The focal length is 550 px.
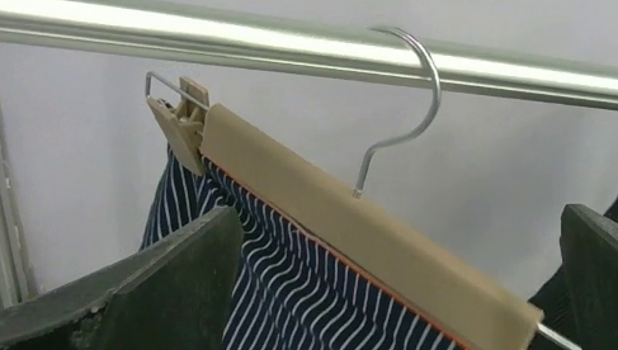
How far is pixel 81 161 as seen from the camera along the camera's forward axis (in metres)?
0.592

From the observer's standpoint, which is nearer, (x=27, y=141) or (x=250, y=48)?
(x=250, y=48)

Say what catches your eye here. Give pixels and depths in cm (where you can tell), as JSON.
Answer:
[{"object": "hanger", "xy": [369, 223]}, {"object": "metal rail", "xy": [243, 41], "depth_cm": 19.3}]

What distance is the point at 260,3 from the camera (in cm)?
46.0

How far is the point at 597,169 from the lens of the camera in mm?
526

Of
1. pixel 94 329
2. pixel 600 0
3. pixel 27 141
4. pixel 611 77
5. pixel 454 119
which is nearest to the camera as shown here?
pixel 94 329

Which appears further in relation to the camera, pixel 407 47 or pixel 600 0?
pixel 600 0

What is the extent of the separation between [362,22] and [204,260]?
369 millimetres

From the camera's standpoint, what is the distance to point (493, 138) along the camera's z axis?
51.6cm

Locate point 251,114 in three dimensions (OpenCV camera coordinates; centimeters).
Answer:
(-5.1, -5.7, 53.5)

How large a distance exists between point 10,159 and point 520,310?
54.9 centimetres

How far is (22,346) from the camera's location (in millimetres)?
73

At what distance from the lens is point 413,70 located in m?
0.207

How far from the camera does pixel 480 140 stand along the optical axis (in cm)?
51.9

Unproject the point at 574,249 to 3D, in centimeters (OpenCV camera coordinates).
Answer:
(6.6, 1.9, 12.9)

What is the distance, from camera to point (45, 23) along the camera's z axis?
188 millimetres

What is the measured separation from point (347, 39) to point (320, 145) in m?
0.348

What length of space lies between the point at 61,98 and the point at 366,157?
0.285 m
